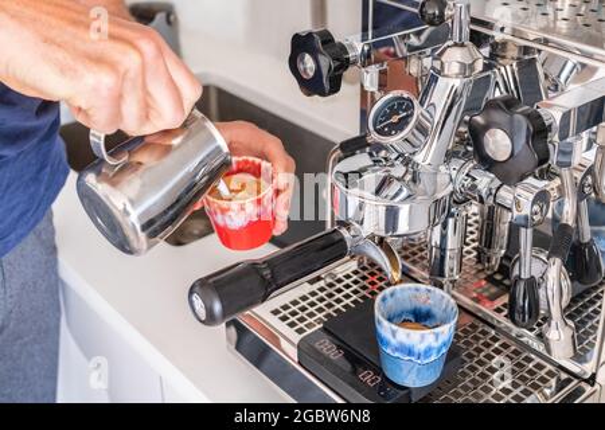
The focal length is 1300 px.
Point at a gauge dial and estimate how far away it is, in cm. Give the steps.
Location: (393, 117)
Edges: (375, 139), (410, 96)
Size in pixels = sqrt((410 - 375)^2 + (139 - 96)^2) = 55 px
Physical size ≈ 3.9 cm
Distance = focal length * physical size / size in pixels = 1300 * 3.9 / 55 = 92.2 cm
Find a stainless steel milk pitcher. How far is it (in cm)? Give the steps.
Location: (151, 182)
Edges: (93, 221), (221, 136)
Size in pixels = sqrt((221 - 93)^2 + (221 - 136)^2) = 154 px
Physical size ≈ 11.0 cm
Distance = focal length * physical size / size in pixels = 1300 * 11.0 / 154 = 92.9 cm
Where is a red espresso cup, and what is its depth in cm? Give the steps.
Location: (245, 211)
Edges: (235, 250), (256, 159)
Size in pixels = sqrt((256 - 235)^2 + (250 - 159)^2) = 93 px
Physical size ≈ 8.2 cm
Distance = focal length * physical size / size in pixels = 1300 * 8.2 / 93 = 114.6 cm
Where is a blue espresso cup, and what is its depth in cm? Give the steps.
Location: (414, 343)
Edges: (412, 386), (417, 284)
Size in pixels = sqrt((417 - 412)^2 + (386 - 284)^2) = 102 px
Physical size ≈ 8.0 cm
Distance = focal length * physical size / size in pixels = 1300 * 8.0 / 102 = 102.0 cm
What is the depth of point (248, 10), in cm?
162.5
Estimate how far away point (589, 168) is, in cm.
96.7
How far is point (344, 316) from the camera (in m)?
1.113
